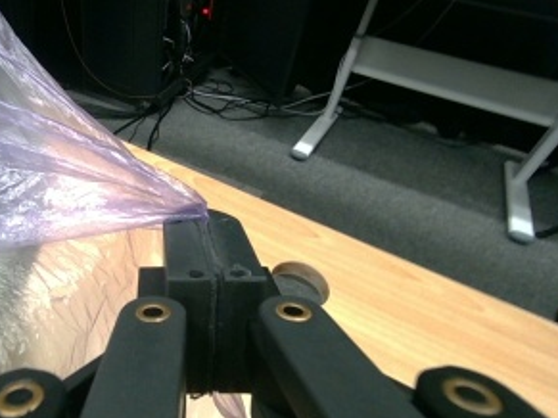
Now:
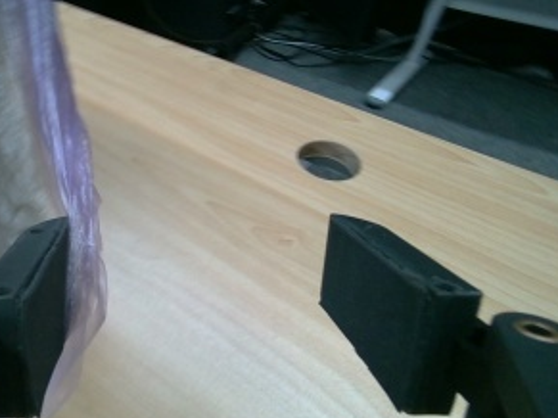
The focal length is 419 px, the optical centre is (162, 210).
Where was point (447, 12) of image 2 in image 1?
[352, 75]
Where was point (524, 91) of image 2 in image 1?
[418, 144]
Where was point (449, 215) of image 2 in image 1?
[412, 342]
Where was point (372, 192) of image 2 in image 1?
[341, 318]
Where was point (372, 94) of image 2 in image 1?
[296, 148]
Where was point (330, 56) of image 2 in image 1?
[256, 110]
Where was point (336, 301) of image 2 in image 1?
on the gripper
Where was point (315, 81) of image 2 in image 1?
[244, 134]
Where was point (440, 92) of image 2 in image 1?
[352, 145]
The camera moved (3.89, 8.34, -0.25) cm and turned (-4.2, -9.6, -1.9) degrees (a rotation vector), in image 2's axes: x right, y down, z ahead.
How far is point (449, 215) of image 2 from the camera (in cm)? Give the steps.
In image 1: (412, 342)
Lens distortion: small
Corrected for the turn = (412, 342) rotated by (4.2, 9.6, 1.9) degrees = (507, 333)
Parallax in y = 333 - 215 = 118 px
Pixels from centre = 333 - 210 = 123 px
Depth = (focal length * move down - pixels from centre * move ahead) / parallax = (419 * 8.34 - 123 * (-0.25)) / 118 = (3494.46 - (-30.75)) / 118 = 3525.21 / 118 = 29.9 cm
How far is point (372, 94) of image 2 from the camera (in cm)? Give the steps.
In image 1: (296, 148)
Lens distortion: small
Corrected for the turn = (296, 148) rotated by (4.2, 9.6, 1.9) degrees = (384, 117)
Parallax in y = 117 - 94 = 23 px
Pixels from centre = 117 - 210 = -93 px
Depth = (focal length * move down - pixels from centre * move ahead) / parallax = (419 * 8.34 - (-93) * (-0.25)) / 23 = (3494.46 - 23.25) / 23 = 3471.21 / 23 = 150.9 cm
